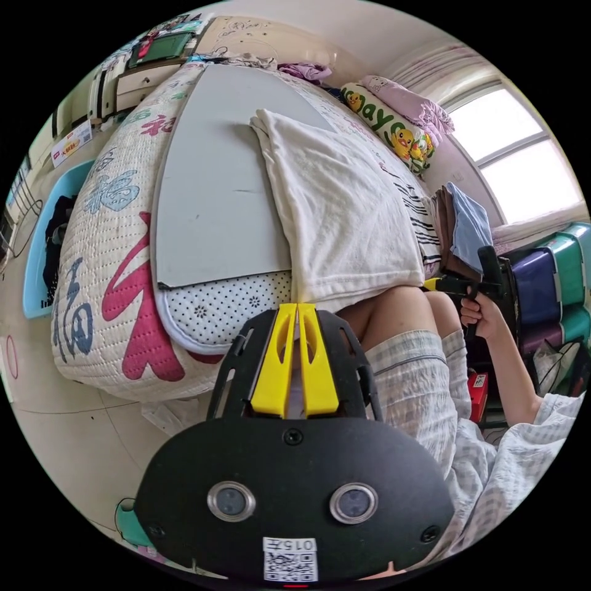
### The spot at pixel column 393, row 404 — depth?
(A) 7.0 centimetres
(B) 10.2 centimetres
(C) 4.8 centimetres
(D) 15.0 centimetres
D

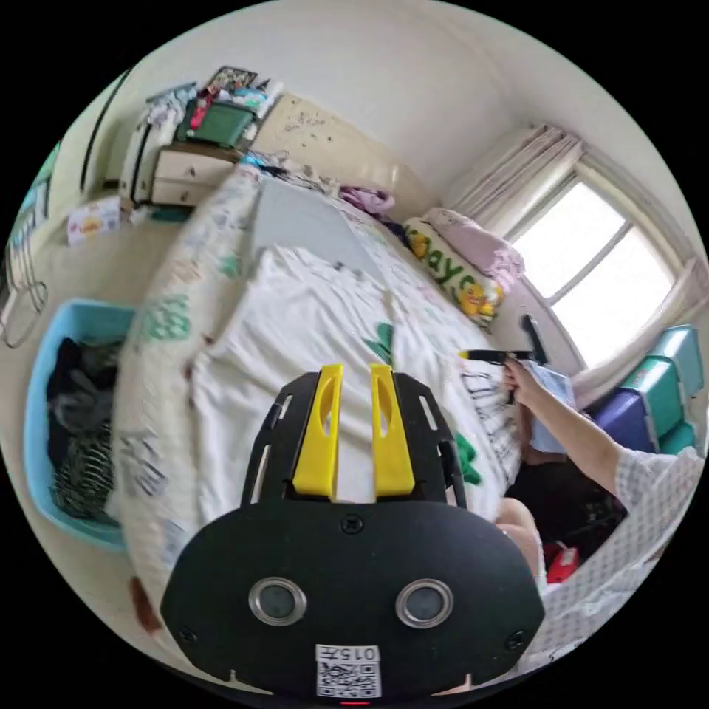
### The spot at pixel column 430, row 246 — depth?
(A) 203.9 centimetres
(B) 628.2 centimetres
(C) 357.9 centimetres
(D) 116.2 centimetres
D

